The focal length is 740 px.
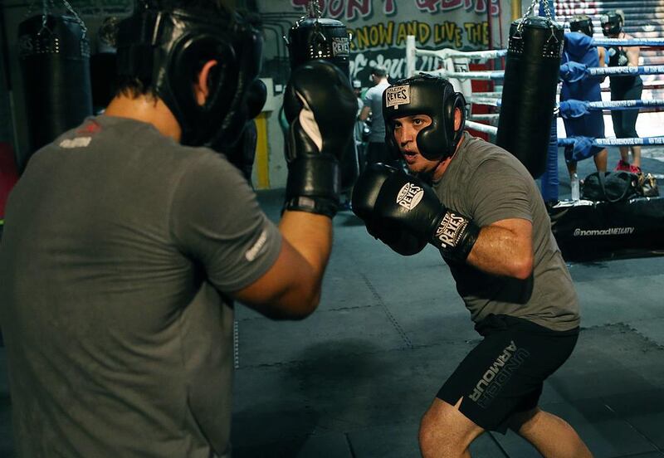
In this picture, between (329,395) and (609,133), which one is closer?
(329,395)

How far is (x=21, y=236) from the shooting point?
1.24m

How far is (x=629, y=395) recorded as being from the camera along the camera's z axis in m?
3.34

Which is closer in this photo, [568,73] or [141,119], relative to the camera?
[141,119]

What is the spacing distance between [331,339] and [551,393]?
4.42 feet

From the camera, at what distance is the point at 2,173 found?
858 centimetres

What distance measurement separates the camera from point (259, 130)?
417 inches

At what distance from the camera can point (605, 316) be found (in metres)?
4.43

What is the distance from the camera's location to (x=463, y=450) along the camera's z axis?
2.14m

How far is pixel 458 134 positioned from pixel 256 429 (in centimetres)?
158

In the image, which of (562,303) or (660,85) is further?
(660,85)

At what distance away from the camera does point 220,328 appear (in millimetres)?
1293

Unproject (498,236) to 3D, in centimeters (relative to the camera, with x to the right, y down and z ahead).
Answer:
(47, 2, 209)

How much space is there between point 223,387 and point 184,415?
9cm

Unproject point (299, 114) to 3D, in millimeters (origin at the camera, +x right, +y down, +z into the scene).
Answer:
(-64, -224, 1446)

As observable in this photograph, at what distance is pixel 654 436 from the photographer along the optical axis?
2.94 meters

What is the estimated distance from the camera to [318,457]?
9.54 ft

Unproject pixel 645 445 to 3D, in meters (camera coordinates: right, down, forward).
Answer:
(1.22, 0.84, 2.87)

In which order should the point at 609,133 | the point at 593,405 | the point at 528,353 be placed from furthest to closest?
the point at 609,133
the point at 593,405
the point at 528,353

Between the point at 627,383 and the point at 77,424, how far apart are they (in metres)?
2.91

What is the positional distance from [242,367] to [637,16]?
1282 cm

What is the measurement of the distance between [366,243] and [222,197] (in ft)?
18.6

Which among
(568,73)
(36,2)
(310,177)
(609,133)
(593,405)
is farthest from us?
(609,133)
